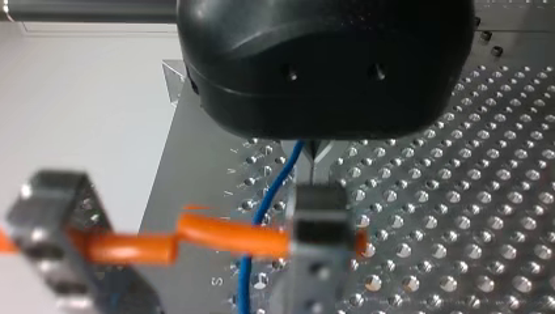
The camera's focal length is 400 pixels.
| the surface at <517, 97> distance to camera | 13.0 in. |
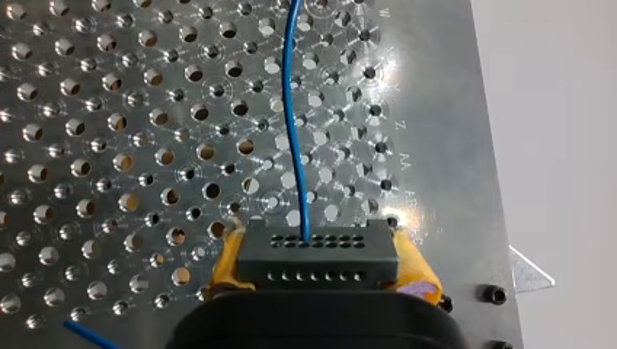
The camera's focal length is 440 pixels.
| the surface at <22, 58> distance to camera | 8.4 in. |
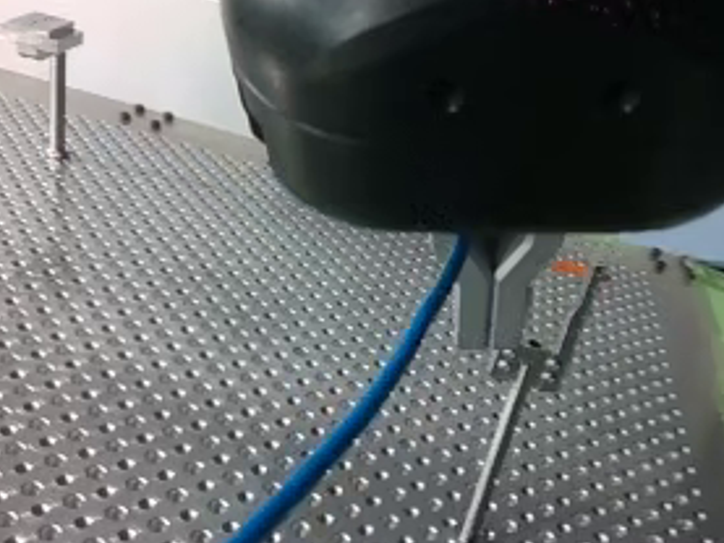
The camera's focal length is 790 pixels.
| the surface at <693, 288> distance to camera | 28.0 in. |
